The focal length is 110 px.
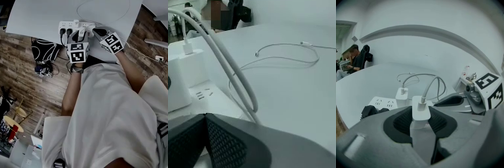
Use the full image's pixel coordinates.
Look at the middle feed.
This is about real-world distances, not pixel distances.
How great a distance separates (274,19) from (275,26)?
660mm

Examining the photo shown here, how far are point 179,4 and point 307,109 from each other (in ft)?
17.76

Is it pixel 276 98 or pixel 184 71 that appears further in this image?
pixel 276 98

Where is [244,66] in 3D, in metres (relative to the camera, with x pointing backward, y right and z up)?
(-0.294, -0.018, 0.044)

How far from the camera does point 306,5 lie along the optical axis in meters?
0.86

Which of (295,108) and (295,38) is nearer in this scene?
(295,108)

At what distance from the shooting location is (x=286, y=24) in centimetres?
81.8

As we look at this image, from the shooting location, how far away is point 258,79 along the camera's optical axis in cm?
24.4

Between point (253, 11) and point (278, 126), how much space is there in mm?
1882

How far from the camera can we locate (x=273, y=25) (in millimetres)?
832

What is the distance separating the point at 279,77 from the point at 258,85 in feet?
0.17

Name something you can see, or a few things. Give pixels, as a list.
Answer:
- strip [201, 94]

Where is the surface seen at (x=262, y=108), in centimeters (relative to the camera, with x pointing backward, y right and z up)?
(-18.1, 1.6, -3.7)

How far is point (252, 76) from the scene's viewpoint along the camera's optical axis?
0.832 feet

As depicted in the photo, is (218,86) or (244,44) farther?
(244,44)

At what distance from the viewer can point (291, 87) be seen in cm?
21.8

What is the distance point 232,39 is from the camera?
0.55m

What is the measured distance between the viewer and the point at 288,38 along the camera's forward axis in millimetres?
496
